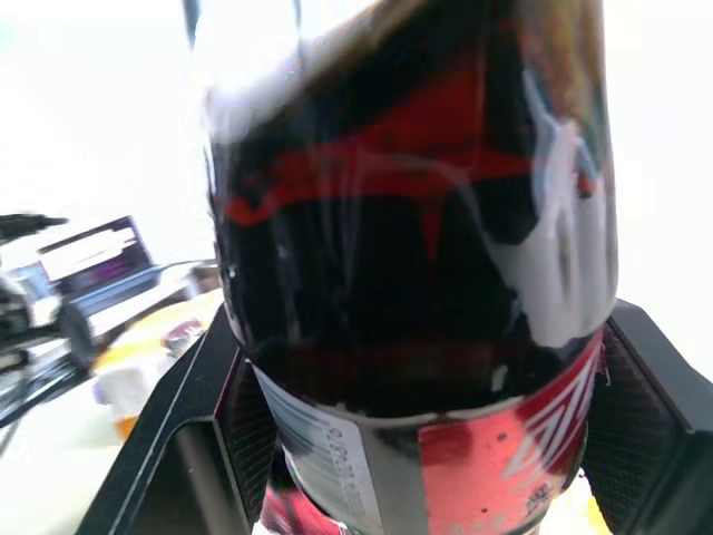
The range from the camera to pixel (534, 499) is 6.1 centimetres.
The camera depth at pixel (191, 382) is 6.1 centimetres.
The z-distance from the camera to pixel (264, 434) is 6.7 centimetres.
